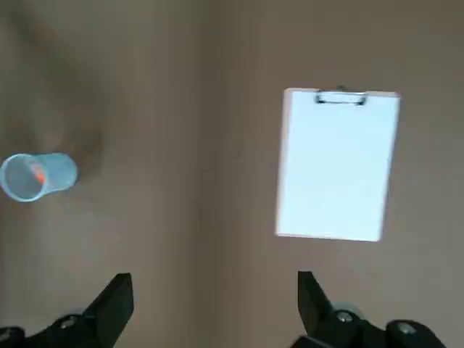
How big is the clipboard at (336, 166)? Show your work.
Physical size ~ 30.9 cm
Edges: (331, 238), (342, 89)
Apparent size = sqrt((342 - 331)**2 + (238 - 89)**2) = 149 px
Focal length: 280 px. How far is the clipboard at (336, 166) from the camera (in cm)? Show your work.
Distance from the camera = focal length * physical size / apparent size = 280 * 30.9 / 149 = 58.1 cm
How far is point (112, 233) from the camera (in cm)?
62.6
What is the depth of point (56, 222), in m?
0.630
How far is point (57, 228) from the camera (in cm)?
63.2
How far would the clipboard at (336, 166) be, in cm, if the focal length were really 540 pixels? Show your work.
Distance from the camera = focal length * physical size / apparent size = 540 * 30.9 / 149 = 112.0 cm
